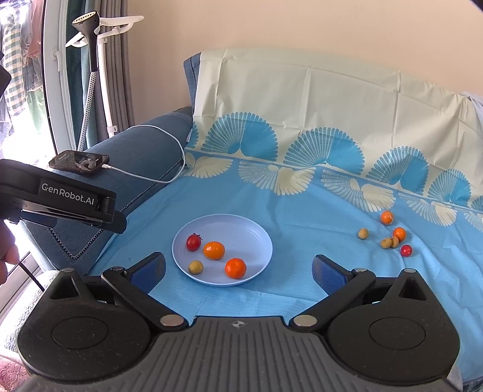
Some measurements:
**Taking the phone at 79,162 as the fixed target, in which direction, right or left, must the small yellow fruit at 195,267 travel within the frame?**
Left.

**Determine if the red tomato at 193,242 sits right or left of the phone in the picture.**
Right.

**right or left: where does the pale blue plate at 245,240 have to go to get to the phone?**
Left.

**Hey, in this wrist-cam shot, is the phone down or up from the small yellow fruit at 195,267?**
Up.

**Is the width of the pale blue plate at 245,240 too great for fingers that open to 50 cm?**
No.

